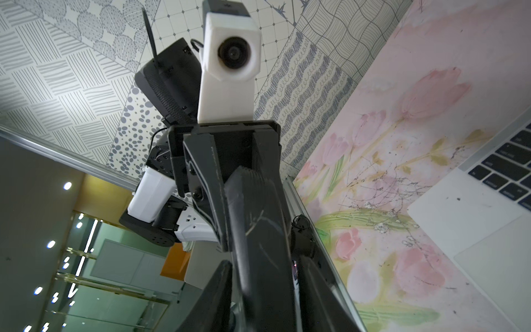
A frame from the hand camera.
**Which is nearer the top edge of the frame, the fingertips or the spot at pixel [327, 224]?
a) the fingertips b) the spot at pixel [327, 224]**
b

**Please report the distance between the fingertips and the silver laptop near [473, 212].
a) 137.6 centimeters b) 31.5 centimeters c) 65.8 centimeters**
b

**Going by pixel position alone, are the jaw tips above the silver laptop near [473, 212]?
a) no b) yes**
a

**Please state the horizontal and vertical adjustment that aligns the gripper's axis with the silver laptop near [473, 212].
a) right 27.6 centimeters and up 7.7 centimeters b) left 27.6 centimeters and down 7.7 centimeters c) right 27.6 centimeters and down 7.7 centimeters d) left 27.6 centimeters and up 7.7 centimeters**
c

